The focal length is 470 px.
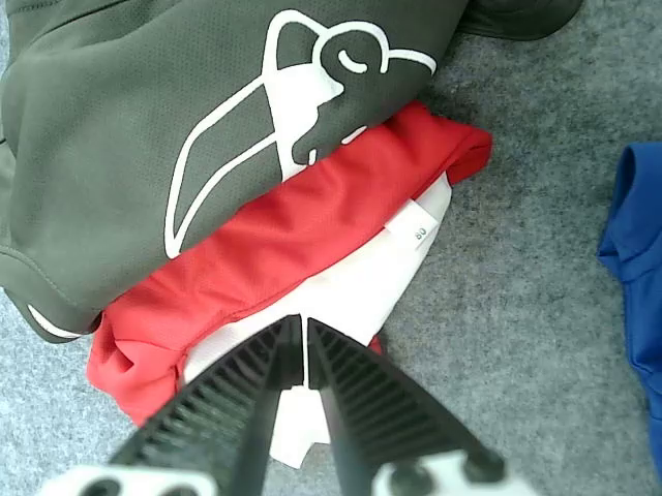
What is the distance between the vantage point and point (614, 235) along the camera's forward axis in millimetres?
205

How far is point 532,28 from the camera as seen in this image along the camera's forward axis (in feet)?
0.67

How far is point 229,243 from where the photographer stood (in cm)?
18.6

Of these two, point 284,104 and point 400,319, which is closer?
point 284,104

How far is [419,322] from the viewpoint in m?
0.23

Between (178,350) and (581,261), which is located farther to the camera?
(581,261)

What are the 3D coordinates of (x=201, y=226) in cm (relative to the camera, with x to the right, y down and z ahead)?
(-4.7, -0.8, 17.2)

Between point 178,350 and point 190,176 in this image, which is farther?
point 178,350

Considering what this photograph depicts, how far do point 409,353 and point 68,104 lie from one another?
0.18 meters

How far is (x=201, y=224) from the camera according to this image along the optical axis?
6.75 inches

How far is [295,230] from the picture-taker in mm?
184

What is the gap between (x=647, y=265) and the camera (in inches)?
7.95

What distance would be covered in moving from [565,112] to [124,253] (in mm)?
198

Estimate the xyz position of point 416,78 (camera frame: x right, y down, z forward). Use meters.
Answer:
(0.033, -0.064, 0.175)

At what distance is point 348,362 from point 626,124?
181mm

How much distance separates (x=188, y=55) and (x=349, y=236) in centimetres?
8.7

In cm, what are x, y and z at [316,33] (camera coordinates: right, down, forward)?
(-0.4, -7.3, 15.8)

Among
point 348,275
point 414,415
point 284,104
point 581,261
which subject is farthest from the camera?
point 581,261

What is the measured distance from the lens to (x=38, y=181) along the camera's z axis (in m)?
0.19

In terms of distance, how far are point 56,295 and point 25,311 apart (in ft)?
0.16

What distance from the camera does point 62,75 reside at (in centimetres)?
17.2

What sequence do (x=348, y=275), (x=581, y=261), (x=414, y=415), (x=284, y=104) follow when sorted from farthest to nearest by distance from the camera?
(x=581, y=261)
(x=348, y=275)
(x=284, y=104)
(x=414, y=415)

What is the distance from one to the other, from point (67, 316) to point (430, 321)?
165 millimetres
